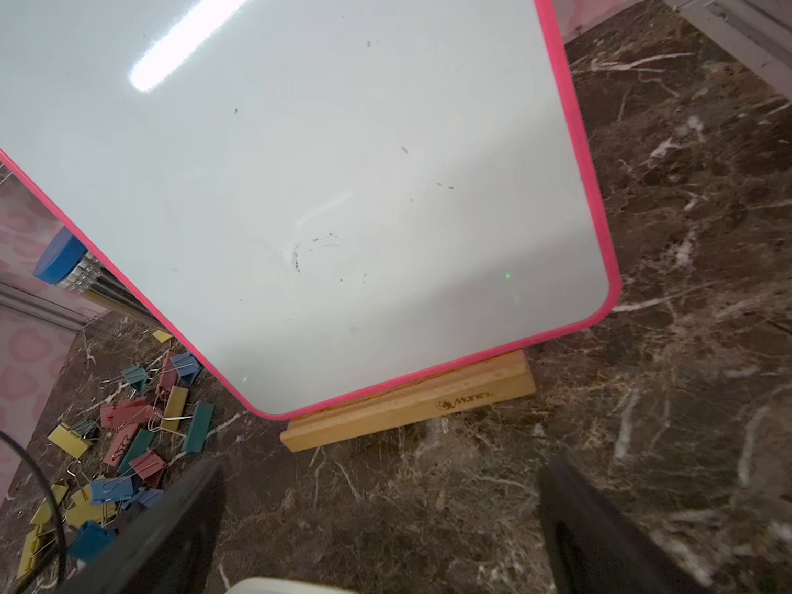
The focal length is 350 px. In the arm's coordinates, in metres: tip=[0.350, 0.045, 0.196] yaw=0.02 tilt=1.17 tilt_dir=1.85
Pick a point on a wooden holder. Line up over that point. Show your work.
Wooden holder: at (409, 401)
Spot straight below the gripper: (524, 528)
Offset right in the picture ≈ -0.046 m
Offset up in the picture ≈ 0.064 m
Picture right, in the arm's axes = (cos(yaw), sin(yaw)) = (cos(0.02), sin(0.02)) = (1.000, 0.020)
Picture up, in the arm's axes = (-sin(yaw), cos(yaw)) = (-0.020, 1.000)
Move = offset right · picture right + offset up · picture up = -0.046 · (1.000, 0.020) + 0.064 · (-0.020, 1.000) = (-0.047, 0.063) m
Target = tip + move = (0.350, 0.045) + (-0.047, 0.063) = (0.303, 0.108) m
Distance to move = √((-0.047)² + 0.063²) = 0.079 m
Lined up before moving (within 0.02 m)? 0.079 ≥ 0.02, so no
